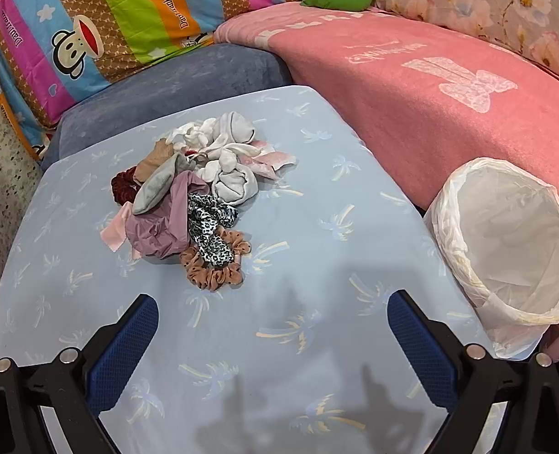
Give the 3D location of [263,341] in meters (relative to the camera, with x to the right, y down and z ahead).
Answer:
(-0.013, 0.103, 0.237)

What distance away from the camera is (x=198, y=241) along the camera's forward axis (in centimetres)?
28.4

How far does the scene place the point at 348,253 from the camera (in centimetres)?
28.1

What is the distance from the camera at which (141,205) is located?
29.3 centimetres

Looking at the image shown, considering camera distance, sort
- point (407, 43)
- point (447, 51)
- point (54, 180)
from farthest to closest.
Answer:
point (407, 43), point (447, 51), point (54, 180)

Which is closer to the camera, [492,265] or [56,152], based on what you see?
[492,265]

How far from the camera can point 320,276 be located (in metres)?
0.270

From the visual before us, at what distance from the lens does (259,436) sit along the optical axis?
0.184 m

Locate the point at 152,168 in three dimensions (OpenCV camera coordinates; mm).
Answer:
(-174, -80, 353)

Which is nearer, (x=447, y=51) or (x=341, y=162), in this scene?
(x=341, y=162)

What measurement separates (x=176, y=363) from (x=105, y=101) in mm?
840

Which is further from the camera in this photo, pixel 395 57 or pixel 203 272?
pixel 395 57

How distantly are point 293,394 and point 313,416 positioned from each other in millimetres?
26

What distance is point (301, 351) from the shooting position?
0.228 m

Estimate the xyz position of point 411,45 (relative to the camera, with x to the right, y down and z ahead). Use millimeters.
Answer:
(352, -471, 568)

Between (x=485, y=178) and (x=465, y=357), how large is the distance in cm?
38.2

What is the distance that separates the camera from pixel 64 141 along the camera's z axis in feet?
1.934

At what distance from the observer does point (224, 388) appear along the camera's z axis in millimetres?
212

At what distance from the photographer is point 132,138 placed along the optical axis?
19.31 inches

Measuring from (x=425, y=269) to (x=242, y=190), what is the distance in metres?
0.217

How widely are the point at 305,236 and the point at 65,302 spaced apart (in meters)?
0.318

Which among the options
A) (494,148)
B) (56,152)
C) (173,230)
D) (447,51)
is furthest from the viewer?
(56,152)

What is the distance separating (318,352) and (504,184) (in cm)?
36.5
